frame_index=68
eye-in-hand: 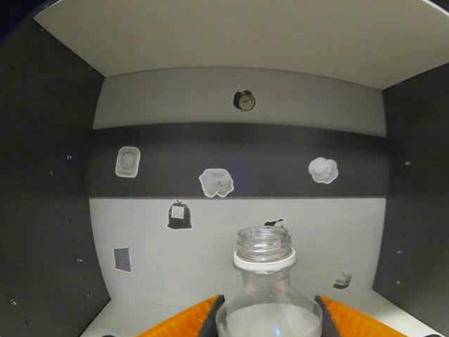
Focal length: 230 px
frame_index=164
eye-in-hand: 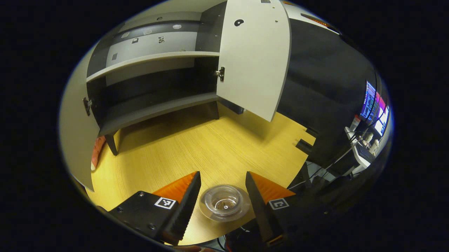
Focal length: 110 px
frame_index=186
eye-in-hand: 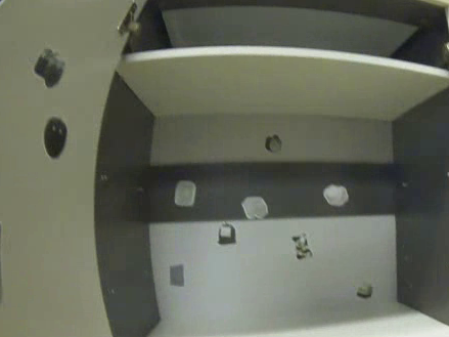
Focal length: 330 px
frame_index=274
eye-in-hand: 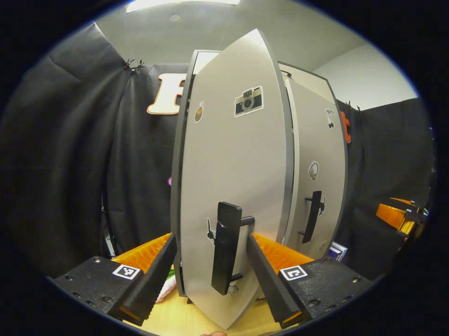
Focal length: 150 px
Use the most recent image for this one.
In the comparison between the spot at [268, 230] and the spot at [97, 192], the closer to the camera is the spot at [268, 230].
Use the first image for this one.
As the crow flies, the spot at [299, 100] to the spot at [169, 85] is 20cm.
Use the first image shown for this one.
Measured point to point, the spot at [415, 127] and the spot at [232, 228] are 32cm apart.
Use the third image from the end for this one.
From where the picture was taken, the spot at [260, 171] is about 26cm away.
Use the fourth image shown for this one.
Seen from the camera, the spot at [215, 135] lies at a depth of 21cm.
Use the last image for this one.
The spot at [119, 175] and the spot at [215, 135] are 53cm apart.
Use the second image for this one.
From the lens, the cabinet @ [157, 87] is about 45cm away.
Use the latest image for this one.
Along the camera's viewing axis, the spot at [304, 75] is 38cm out.
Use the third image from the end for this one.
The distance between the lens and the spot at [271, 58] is 18cm.
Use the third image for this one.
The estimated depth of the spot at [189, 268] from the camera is 60cm.
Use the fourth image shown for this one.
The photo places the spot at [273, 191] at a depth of 13cm.
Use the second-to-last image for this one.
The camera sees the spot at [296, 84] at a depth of 48cm.
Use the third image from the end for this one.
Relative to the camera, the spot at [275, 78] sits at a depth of 20cm.
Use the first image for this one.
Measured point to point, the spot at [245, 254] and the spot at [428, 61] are 35cm apart.
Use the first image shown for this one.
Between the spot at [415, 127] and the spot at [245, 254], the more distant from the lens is the spot at [415, 127].
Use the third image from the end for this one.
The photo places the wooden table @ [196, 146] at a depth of 32cm.
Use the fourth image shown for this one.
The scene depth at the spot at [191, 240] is 24cm.
